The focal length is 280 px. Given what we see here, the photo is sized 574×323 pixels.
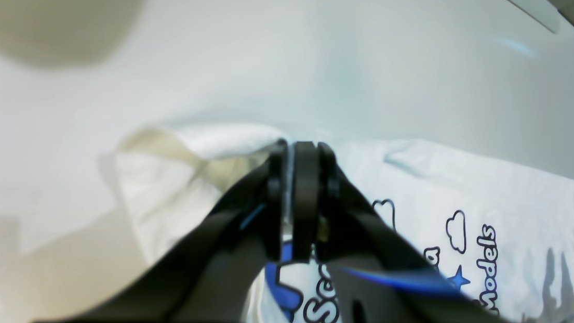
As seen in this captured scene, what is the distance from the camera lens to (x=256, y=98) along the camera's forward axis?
9.46 inches

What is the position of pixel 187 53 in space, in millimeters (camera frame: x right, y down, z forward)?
(-76, -83, 226)

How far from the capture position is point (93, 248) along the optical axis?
186 mm

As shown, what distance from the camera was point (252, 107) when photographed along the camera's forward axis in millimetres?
238

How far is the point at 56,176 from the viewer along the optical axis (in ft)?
0.606

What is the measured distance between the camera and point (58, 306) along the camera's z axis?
17.6cm

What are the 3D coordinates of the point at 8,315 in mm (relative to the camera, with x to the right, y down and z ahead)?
(-163, 90, 167)

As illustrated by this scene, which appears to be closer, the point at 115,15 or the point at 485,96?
the point at 115,15

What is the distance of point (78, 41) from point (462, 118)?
1.227ft

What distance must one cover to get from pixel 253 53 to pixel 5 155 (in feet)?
0.588

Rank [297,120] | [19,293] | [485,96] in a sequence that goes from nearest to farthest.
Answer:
[19,293] → [297,120] → [485,96]

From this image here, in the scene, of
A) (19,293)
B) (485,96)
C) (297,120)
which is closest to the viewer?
(19,293)

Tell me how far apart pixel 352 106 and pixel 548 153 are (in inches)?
13.06

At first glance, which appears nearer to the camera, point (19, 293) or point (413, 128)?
point (19, 293)

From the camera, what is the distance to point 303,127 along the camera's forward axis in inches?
9.86

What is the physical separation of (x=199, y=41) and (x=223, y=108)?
5.6cm

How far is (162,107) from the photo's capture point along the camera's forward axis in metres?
0.213

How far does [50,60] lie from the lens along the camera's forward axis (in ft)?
0.634

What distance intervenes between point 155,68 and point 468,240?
0.349 metres

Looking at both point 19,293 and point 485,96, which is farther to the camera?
point 485,96

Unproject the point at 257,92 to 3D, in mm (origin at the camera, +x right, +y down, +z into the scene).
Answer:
(-24, -57, 241)

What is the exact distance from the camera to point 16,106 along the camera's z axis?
0.183 m

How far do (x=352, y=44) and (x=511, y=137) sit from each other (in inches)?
10.07
